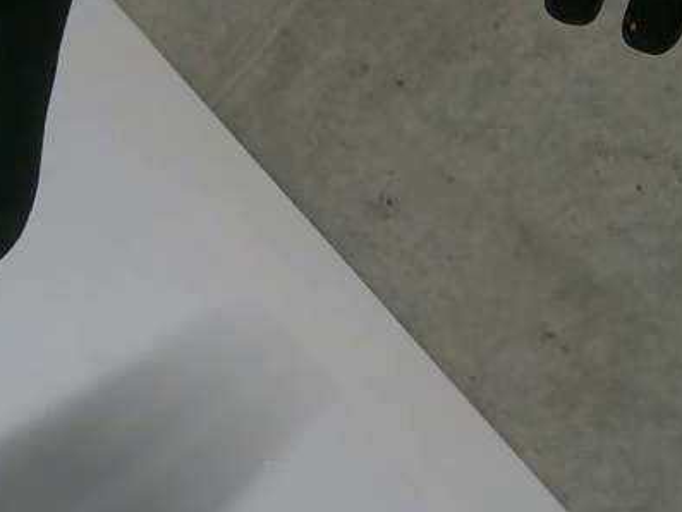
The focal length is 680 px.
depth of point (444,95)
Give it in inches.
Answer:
25.0in
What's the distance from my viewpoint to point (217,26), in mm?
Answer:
705mm
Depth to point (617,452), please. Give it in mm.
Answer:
656mm
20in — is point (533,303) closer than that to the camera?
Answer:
no
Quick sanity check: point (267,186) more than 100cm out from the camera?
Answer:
no
